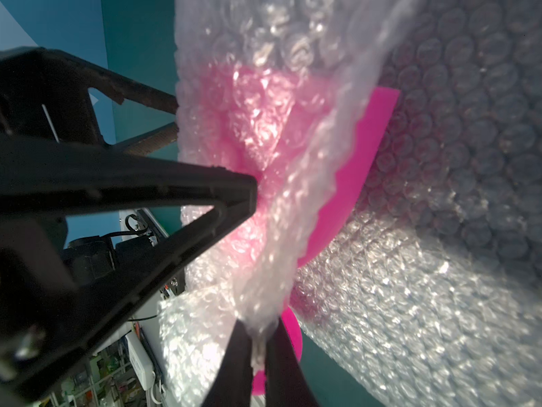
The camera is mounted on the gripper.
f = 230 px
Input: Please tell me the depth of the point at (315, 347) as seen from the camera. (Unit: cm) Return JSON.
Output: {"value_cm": 18}
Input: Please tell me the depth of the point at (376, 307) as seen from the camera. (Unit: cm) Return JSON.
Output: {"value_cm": 14}
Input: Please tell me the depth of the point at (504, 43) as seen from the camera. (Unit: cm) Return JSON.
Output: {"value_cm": 9}
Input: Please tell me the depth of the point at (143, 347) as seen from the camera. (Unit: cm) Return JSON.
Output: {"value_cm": 67}
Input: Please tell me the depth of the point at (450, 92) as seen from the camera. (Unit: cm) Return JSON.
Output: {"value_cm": 10}
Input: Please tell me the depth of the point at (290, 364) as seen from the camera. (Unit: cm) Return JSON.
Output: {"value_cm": 7}
